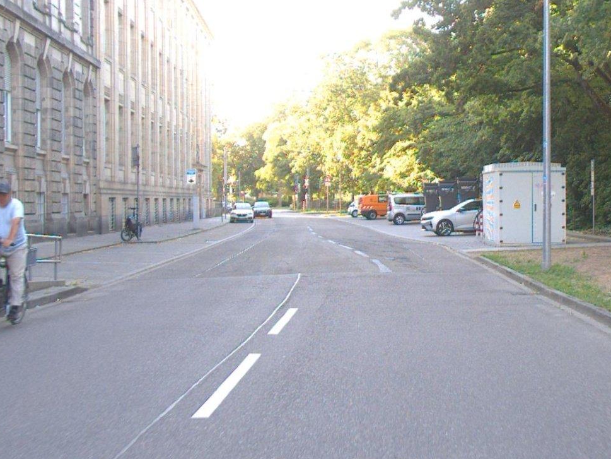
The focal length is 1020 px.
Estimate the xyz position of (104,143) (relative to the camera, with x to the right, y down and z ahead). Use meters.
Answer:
(-8.51, -3.56, 44.84)

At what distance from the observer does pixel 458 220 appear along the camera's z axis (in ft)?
138

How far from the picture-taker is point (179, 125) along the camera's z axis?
7041 cm

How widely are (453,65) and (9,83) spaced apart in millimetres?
14278

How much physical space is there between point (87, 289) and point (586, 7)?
1194cm

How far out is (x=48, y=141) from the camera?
3645 centimetres

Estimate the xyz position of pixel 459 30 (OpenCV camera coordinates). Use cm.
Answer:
(497, -614, 3256)

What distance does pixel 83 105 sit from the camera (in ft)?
135

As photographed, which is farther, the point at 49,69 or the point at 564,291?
the point at 49,69

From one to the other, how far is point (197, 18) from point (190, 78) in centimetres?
637

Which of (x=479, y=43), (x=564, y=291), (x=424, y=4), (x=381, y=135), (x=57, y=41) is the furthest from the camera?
(x=381, y=135)

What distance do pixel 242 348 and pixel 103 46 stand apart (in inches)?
1412

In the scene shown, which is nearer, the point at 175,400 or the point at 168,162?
the point at 175,400

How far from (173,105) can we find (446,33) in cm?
3721

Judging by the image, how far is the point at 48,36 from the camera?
35.2 meters

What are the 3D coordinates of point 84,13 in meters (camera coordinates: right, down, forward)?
(-9.09, -8.51, 43.18)

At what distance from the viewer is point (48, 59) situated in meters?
35.8

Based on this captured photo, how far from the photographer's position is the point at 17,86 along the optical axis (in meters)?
32.9

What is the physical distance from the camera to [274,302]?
15.6 metres

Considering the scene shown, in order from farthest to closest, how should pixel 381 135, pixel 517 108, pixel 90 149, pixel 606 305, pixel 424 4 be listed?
pixel 381 135 → pixel 90 149 → pixel 517 108 → pixel 424 4 → pixel 606 305

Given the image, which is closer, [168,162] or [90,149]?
[90,149]

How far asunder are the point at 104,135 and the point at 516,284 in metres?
29.5

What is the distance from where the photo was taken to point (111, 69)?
1854 inches
